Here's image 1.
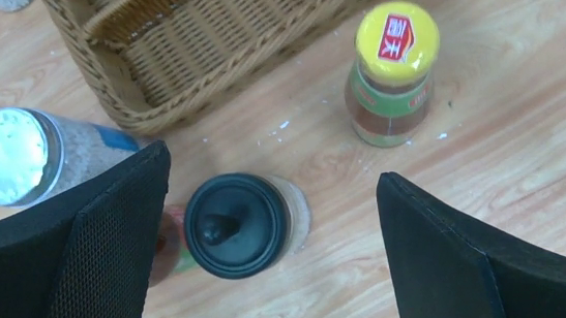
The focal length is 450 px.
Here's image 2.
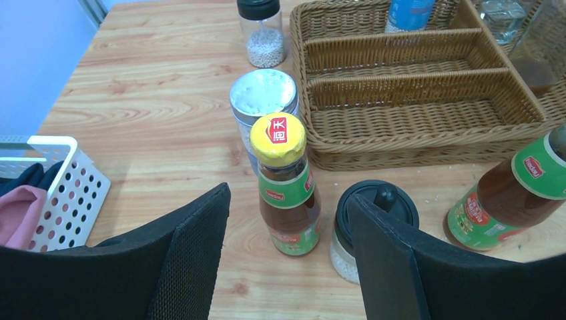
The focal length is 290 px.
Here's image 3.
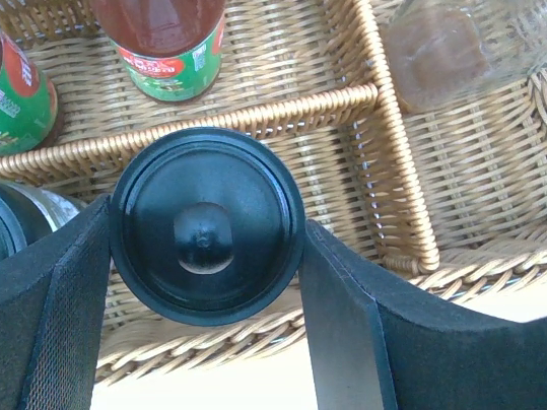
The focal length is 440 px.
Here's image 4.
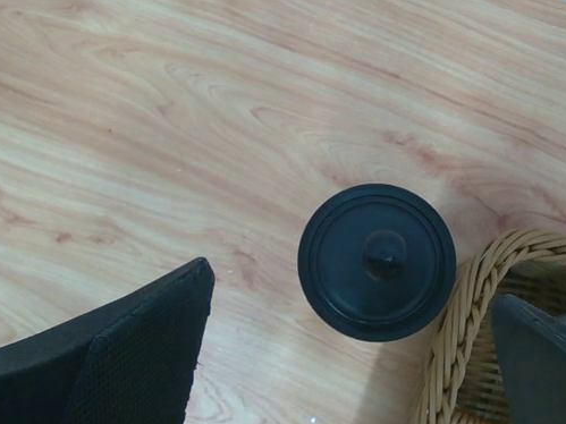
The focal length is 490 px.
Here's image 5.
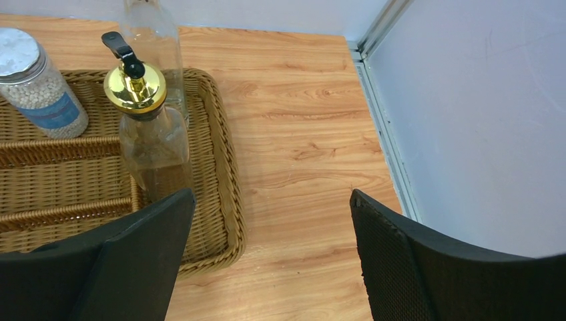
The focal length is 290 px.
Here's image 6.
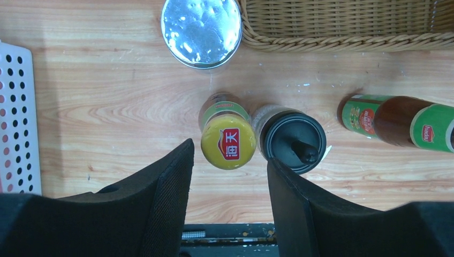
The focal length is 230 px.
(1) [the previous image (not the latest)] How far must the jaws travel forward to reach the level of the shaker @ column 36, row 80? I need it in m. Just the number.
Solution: 0.166
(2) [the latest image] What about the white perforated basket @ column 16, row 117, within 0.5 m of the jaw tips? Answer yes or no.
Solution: Yes.
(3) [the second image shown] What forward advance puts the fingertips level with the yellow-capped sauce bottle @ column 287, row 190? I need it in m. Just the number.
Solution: 0.027
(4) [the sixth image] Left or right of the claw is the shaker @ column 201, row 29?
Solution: left
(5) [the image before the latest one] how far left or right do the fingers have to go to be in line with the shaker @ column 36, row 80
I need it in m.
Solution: left: 0.243
